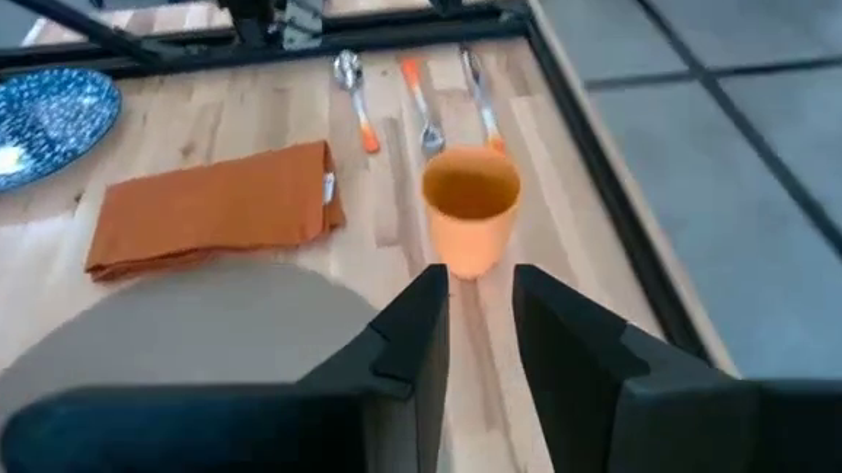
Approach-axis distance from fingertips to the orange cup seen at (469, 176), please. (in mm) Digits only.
293
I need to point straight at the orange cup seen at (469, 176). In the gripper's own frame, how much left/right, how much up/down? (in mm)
19 to the right / 63 down
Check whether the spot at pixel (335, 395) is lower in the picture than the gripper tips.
yes
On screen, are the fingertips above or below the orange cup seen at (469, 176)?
below
